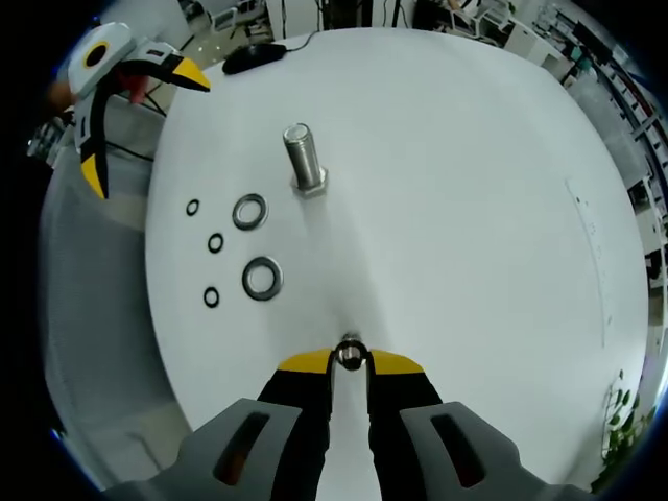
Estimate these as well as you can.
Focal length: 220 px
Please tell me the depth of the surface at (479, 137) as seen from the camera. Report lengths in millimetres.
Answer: Depth: 199 millimeters.
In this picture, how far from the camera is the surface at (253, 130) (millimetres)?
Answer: Estimated at 206 millimeters.
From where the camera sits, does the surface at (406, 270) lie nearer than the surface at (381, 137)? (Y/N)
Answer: Y.
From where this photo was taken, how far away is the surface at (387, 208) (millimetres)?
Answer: It's roughly 180 millimeters from the lens.
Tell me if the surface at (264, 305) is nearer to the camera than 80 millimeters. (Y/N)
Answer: N.
